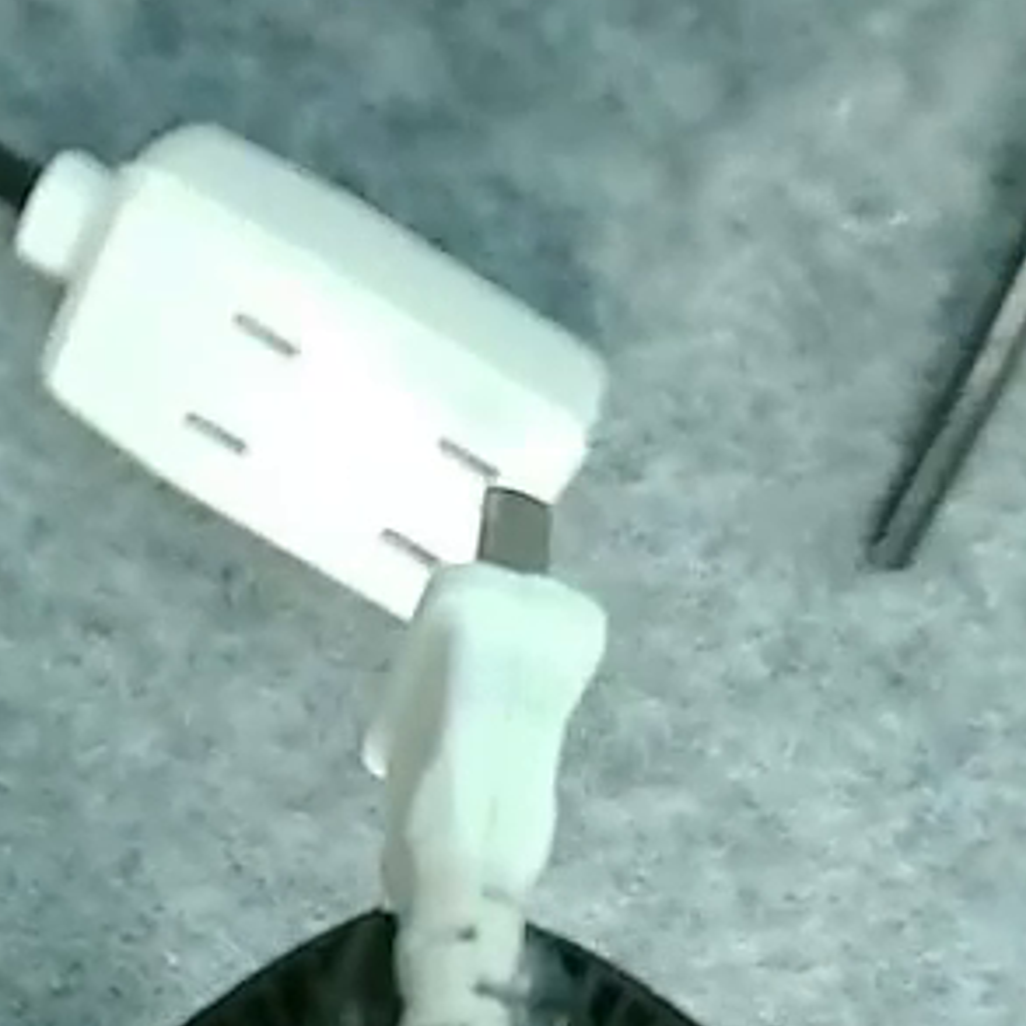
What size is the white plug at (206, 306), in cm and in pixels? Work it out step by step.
Physical span ≈ 5.3 cm
Edges: (28, 199), (511, 489)
Span in pixels = √((511 - 28)² + (489 - 199)²) = 563 px
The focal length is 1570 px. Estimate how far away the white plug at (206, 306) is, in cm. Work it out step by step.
Depth = focal length · physical span / span in pixels = 1570 · 5.3 / 563 = 14.8 cm
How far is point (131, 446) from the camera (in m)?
0.154
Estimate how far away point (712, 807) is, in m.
0.191
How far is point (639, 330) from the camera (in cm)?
16.1
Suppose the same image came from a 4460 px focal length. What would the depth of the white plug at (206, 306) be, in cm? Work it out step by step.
Depth = focal length · physical span / span in pixels = 4460 · 5.3 / 563 = 42.0 cm
